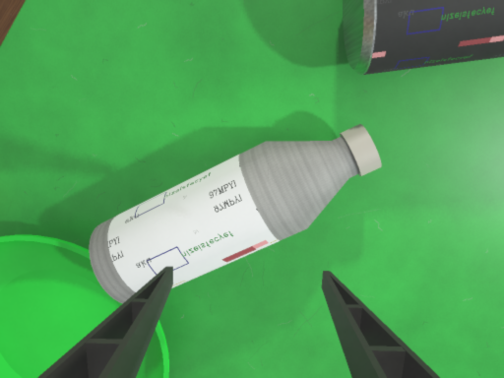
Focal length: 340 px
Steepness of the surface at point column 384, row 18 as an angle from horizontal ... 17 deg
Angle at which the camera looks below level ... 75 deg
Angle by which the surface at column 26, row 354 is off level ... 0 deg
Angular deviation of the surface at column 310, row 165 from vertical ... 56 deg
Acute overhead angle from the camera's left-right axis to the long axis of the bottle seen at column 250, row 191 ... 27 deg
